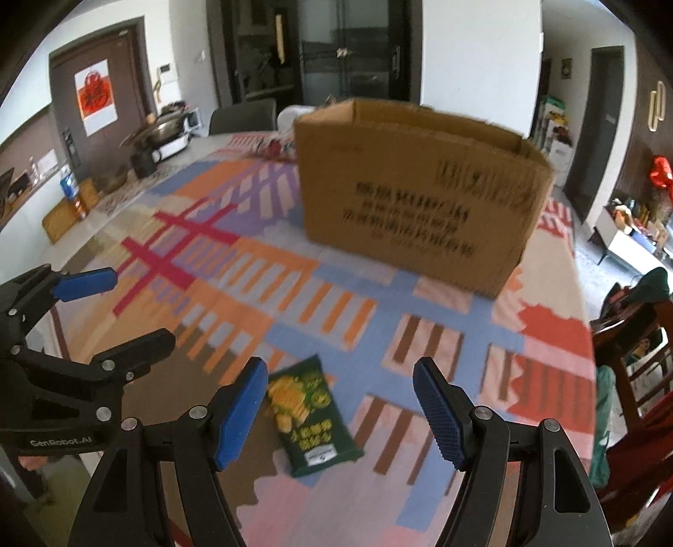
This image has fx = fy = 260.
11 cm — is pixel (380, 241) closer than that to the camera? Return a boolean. False
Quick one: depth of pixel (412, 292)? The depth is 25.1 cm.
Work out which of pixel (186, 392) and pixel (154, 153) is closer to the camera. Pixel (186, 392) sits closer.
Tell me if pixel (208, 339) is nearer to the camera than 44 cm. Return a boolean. True
